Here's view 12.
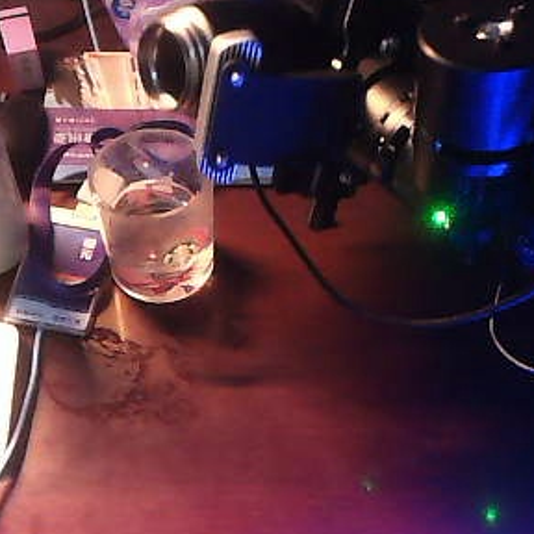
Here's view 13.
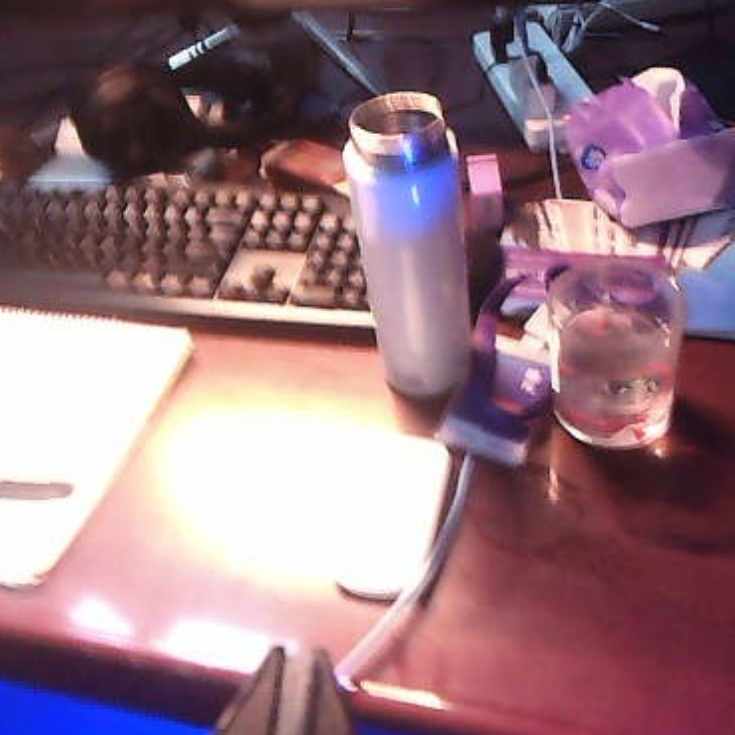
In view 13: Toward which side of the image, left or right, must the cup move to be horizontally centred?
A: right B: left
B
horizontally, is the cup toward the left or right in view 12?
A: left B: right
A
